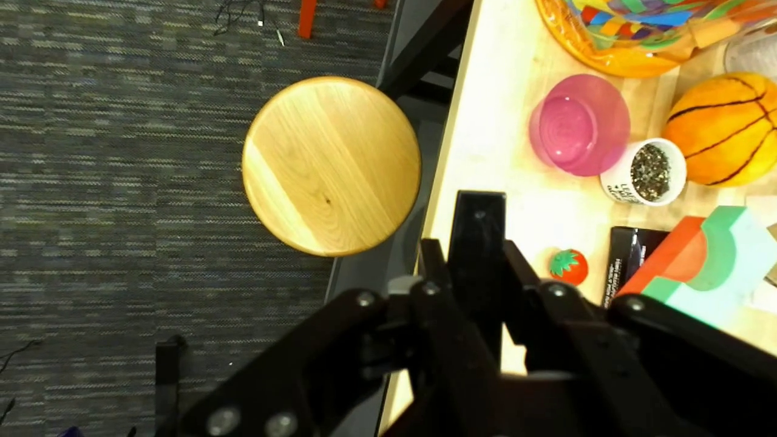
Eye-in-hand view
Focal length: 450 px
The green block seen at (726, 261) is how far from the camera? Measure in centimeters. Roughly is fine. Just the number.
50

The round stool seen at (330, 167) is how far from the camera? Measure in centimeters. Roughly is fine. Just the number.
84

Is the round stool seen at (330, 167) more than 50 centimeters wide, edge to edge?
no

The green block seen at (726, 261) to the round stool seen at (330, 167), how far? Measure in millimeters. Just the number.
610

